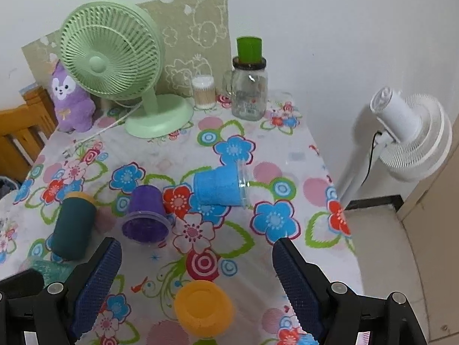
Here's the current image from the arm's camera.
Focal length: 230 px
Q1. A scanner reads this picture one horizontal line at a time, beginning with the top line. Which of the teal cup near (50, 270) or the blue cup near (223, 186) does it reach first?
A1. the blue cup

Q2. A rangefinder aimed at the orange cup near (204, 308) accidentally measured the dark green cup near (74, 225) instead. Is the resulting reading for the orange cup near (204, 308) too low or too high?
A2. too high

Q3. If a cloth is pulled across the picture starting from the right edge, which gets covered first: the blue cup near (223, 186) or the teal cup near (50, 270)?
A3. the blue cup

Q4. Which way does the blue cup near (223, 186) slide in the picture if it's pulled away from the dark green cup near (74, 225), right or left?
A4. right

